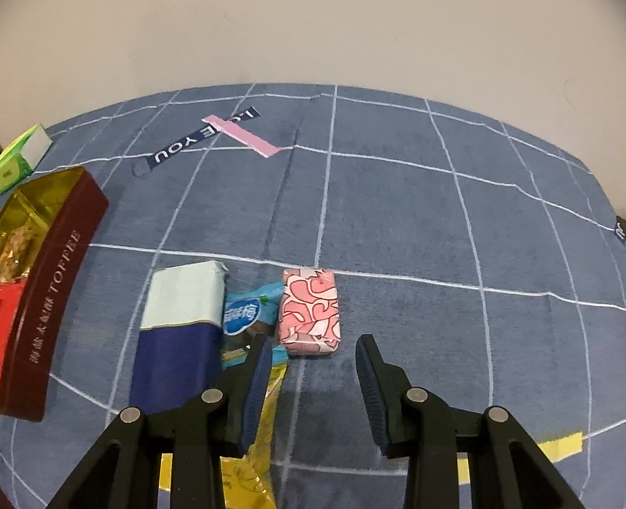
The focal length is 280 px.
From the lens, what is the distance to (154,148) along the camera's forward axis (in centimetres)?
27.8

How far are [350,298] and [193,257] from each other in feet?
0.389

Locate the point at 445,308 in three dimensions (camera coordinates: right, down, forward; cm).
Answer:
(9.1, 3.6, 17.6)

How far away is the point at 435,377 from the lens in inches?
5.94

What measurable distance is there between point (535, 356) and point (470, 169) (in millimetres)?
195

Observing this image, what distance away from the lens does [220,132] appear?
0.285 metres

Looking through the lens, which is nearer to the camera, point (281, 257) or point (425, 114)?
point (281, 257)

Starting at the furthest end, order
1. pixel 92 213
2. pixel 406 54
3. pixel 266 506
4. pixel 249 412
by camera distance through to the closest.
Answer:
pixel 406 54 → pixel 92 213 → pixel 266 506 → pixel 249 412

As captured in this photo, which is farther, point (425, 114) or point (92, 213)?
point (425, 114)

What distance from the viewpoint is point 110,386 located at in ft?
0.465

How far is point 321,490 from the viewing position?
4.56 inches

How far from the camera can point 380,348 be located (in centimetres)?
16.3

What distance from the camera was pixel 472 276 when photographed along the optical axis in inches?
7.45

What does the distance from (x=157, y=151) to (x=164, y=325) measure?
9.06 inches

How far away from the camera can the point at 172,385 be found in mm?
114

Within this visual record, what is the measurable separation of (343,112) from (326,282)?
9.21 inches

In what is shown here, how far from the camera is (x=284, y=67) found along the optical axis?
1.102 feet

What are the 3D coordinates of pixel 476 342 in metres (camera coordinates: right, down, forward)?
(0.111, 0.058, 0.162)

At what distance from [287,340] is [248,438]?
0.078 meters

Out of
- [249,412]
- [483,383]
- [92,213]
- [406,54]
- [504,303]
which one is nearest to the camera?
[249,412]

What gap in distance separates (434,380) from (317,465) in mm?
87

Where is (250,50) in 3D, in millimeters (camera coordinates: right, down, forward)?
(-89, -293, 317)

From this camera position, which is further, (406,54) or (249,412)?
(406,54)
